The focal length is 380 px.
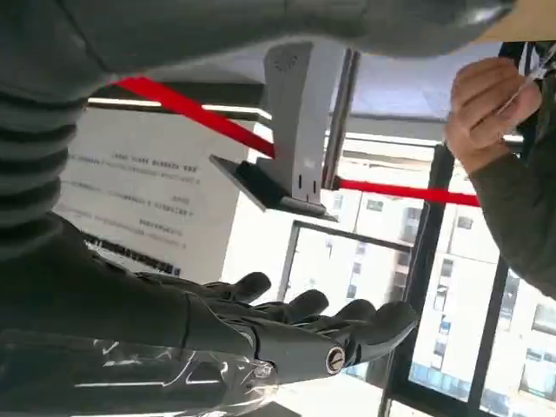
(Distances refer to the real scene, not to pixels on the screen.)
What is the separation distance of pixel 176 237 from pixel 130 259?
1.995ft

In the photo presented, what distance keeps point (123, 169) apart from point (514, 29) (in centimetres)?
404.6

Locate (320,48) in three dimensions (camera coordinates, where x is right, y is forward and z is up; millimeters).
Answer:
(150, 1313, 563)

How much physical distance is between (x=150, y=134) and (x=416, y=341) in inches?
128.33

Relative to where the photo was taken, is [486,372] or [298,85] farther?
[486,372]

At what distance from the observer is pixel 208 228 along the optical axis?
3349mm

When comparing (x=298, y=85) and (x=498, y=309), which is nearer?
(x=298, y=85)

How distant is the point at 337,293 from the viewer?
379.0cm

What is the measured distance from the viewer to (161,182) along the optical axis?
3.727m

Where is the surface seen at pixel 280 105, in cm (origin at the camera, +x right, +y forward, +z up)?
(1.0, 131.4, 35.8)

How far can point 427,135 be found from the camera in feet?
10.704

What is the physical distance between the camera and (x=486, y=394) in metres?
2.963

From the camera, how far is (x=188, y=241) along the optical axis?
11.267 feet

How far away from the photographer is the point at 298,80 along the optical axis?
4.232 ft

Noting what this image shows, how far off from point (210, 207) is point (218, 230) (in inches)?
9.16

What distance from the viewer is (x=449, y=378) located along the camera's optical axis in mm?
3123

